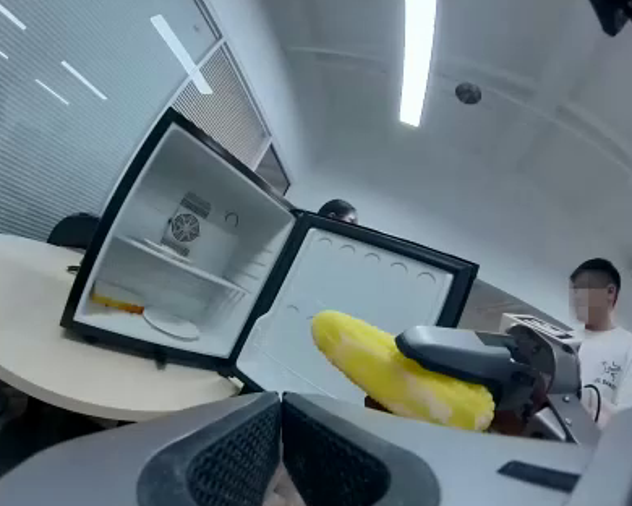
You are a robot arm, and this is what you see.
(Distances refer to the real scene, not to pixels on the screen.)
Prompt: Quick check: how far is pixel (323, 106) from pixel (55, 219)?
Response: About 303.4 cm.

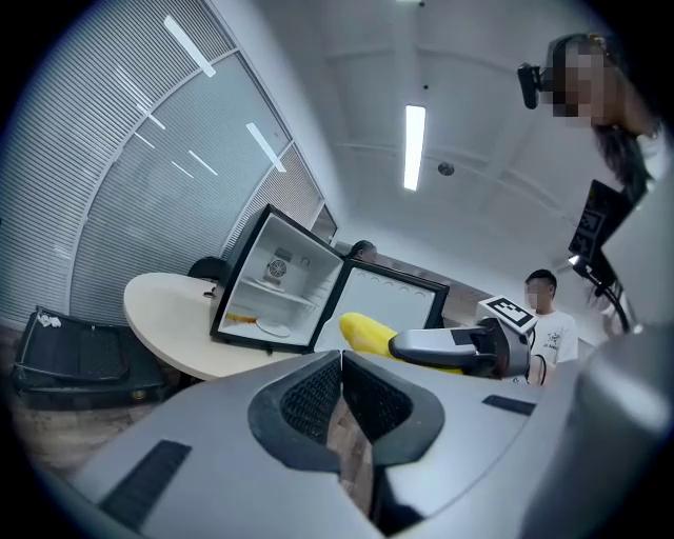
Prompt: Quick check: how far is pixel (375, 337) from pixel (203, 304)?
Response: About 80.7 cm.

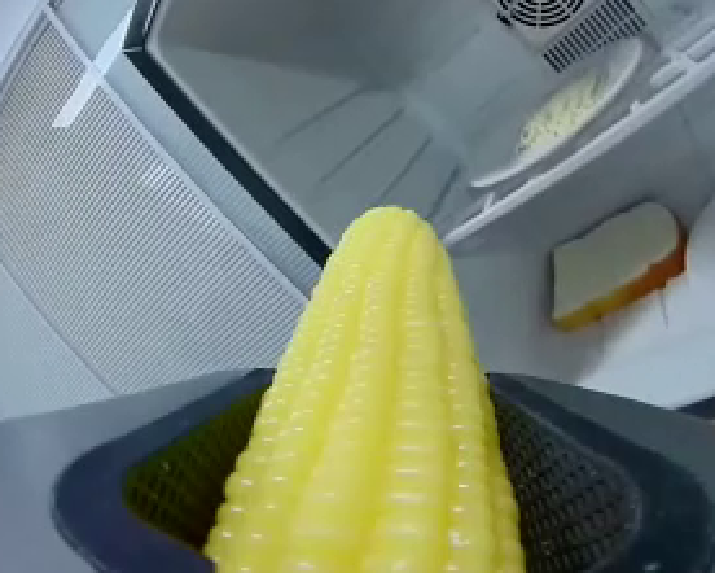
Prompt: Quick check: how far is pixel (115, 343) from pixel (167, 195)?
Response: About 79.6 cm.

